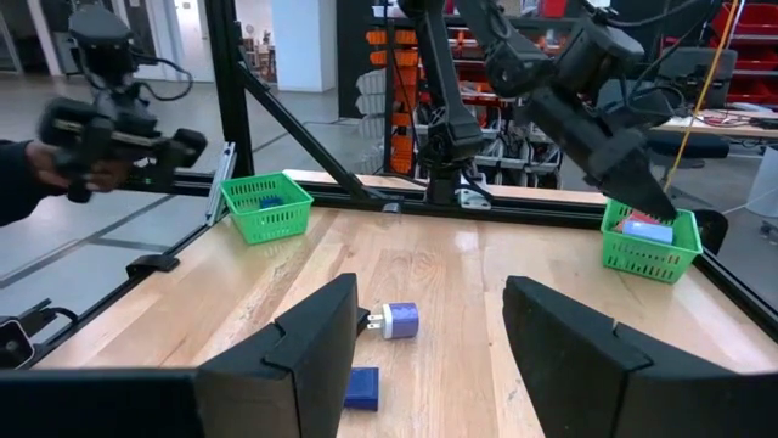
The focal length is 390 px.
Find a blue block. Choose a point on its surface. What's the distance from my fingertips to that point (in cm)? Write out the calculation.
Where the fingertips would meet: pixel (429, 288), depth ≈ 10.9 cm
Blue block: pixel (362, 388), depth ≈ 32.5 cm
Forward = object depth − fingertip depth = 32.5 − 10.9 = 21.6 cm
Right of the fingertips ≈ -3.4 cm
Down from the fingertips ≈ 12.0 cm
Straight-line distance = √(forward² + right² + down²) = √(21.6² + (-3.4)² + 12.0²) = 24.9 cm
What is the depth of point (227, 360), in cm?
6.0
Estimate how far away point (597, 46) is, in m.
0.41
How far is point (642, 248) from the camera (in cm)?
50.4
